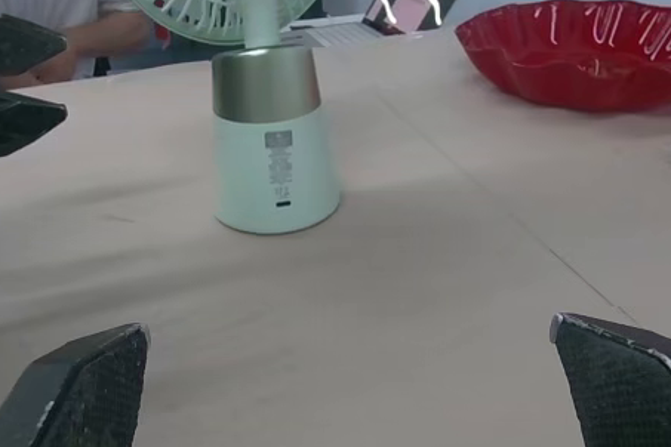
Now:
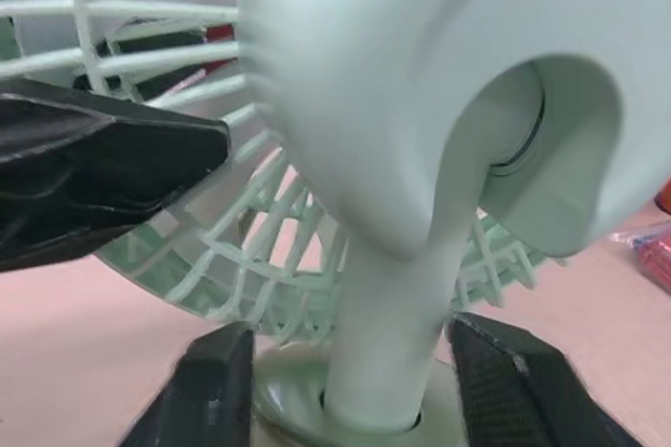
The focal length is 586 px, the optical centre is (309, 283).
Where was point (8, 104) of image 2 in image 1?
moved
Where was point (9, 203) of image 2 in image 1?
on the gripper
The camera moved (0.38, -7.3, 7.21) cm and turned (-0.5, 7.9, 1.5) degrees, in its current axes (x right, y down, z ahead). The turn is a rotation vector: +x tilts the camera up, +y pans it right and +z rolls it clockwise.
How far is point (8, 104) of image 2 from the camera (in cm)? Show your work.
Match in image 1: it moved, so can't triangulate
Estimated depth ≈ 7.6 cm
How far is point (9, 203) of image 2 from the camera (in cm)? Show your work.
Match in image 1: it moves with the camera, so can't triangulate
Estimated depth ≈ 7.9 cm
